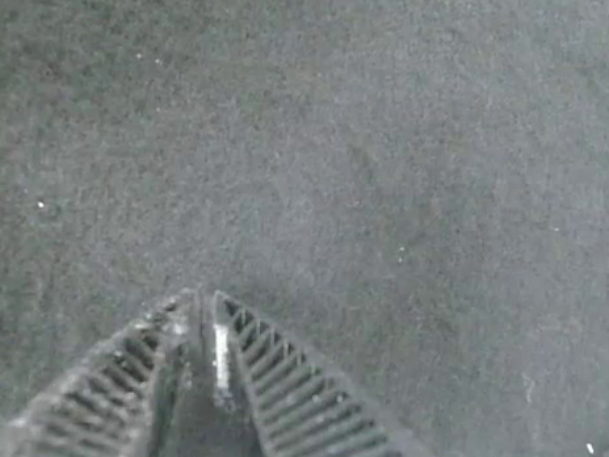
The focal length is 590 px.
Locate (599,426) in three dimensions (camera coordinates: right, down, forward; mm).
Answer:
(91, 61, 193)

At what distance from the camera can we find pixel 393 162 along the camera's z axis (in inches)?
6.96

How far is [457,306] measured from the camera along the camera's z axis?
0.18 m

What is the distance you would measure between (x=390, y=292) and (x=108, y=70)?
96mm

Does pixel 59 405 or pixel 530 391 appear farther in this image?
pixel 530 391

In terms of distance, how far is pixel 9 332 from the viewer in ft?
0.42

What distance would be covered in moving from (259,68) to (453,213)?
0.235 feet

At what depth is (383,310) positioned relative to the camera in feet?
0.55

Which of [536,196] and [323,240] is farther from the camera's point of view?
[536,196]

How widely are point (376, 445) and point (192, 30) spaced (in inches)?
4.54

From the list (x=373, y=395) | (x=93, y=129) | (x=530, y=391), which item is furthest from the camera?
(x=530, y=391)

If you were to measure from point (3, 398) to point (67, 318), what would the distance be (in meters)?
0.02

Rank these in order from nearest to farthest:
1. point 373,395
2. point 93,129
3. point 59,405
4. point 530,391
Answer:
point 59,405, point 93,129, point 373,395, point 530,391

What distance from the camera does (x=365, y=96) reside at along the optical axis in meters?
0.18

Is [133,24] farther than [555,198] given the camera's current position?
No

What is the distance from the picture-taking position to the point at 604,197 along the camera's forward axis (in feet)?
0.68

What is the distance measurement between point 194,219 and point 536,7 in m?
0.14

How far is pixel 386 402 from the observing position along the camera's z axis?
165 millimetres

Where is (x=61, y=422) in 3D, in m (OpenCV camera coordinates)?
(-0.037, 0.029, 0.088)

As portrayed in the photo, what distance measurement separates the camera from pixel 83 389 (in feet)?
0.31

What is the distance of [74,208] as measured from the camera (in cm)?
13.8

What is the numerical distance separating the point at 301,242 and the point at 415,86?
2.45 inches

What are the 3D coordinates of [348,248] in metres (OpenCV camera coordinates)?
(0.012, 0.006, 0.167)
